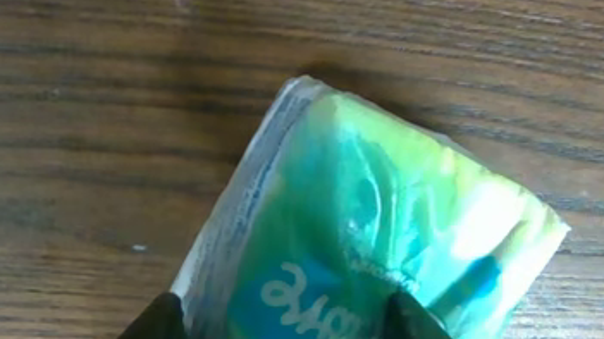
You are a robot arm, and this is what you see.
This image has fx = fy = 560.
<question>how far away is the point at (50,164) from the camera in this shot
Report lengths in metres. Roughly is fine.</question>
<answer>0.10 metres.</answer>
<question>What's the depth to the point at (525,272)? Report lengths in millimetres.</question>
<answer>99 millimetres.</answer>
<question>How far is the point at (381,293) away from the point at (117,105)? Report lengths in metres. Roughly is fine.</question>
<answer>0.06 metres.</answer>
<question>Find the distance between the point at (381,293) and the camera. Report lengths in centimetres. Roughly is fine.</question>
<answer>9 centimetres.</answer>
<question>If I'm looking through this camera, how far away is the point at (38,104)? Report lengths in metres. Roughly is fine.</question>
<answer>0.10 metres.</answer>
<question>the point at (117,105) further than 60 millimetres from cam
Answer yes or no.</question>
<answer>Yes.</answer>
